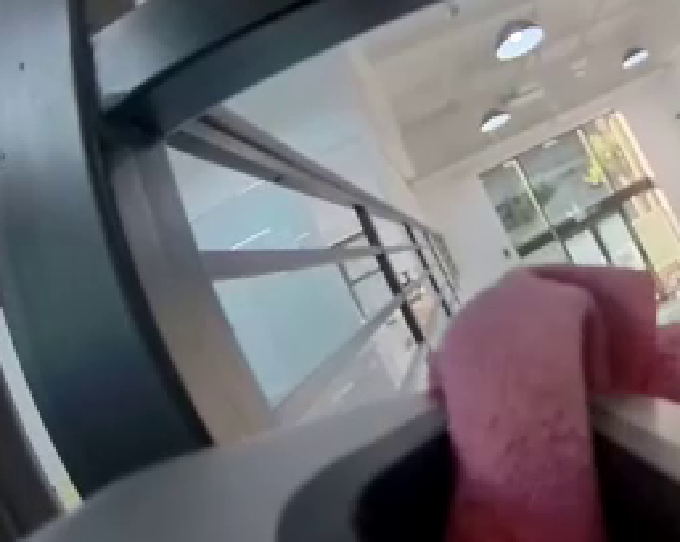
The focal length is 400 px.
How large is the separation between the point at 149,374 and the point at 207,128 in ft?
1.60

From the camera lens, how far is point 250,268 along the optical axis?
54.9cm

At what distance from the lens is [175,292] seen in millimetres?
126

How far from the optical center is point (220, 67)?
121 millimetres

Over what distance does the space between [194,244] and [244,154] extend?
1.729 feet

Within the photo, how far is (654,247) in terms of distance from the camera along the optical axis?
18.964 feet

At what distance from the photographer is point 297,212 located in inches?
189.85

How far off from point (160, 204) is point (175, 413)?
0.06 metres

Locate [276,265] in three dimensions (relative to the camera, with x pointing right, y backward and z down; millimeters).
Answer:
(-93, -624, -7)

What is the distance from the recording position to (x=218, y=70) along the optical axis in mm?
121

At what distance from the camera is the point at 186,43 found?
110mm

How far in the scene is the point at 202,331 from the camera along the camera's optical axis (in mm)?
129

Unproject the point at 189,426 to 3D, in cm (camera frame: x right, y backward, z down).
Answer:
(-4.1, -11.1, 4.1)

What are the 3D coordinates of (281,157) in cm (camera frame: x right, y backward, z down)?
(-11.4, -75.6, -20.5)

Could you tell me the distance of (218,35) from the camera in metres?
0.11
